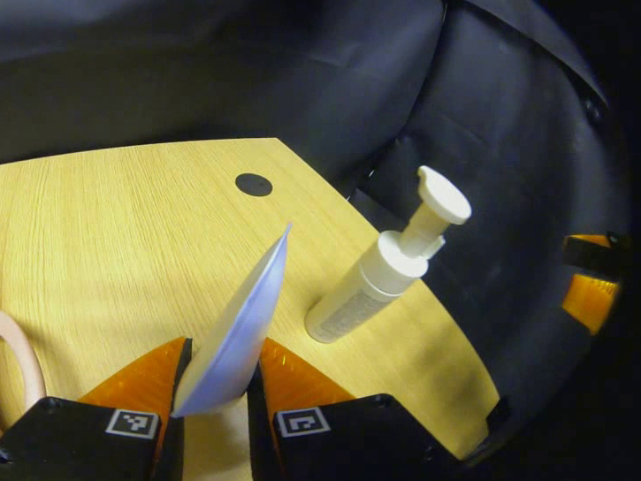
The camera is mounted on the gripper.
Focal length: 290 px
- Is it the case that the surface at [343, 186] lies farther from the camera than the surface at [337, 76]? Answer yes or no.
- yes
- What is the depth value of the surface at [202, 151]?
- About 38 cm from the camera.
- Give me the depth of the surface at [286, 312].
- Depth: 27 cm.
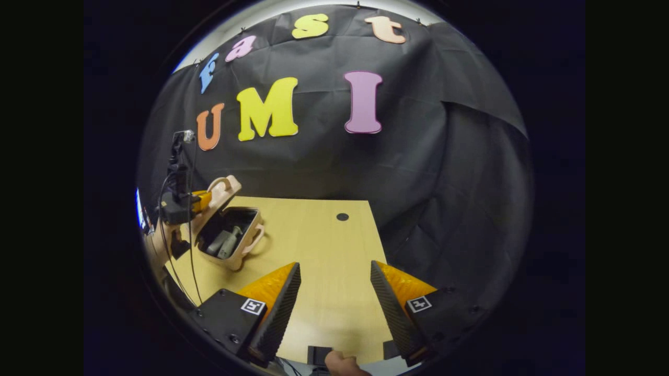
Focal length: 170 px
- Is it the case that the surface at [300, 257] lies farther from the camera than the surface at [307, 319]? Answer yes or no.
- yes
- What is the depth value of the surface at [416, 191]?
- About 88 cm from the camera.
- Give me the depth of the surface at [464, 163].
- Depth: 64 cm.
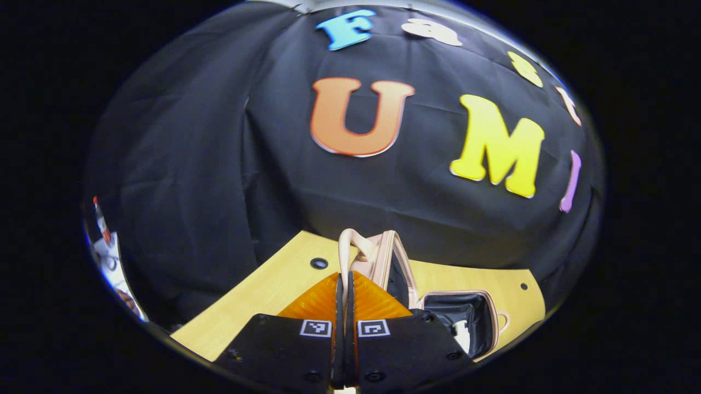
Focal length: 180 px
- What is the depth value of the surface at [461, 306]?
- About 31 cm from the camera.
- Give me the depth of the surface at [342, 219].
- Depth: 54 cm.
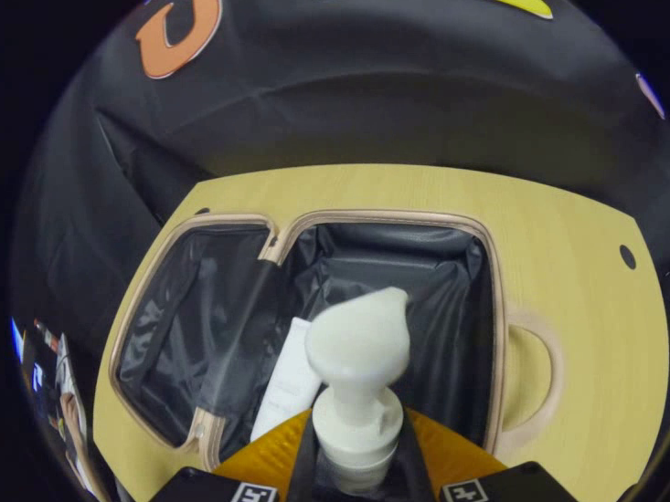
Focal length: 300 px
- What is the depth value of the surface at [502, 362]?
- About 19 cm from the camera.
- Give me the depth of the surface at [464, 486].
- Depth: 5 cm.
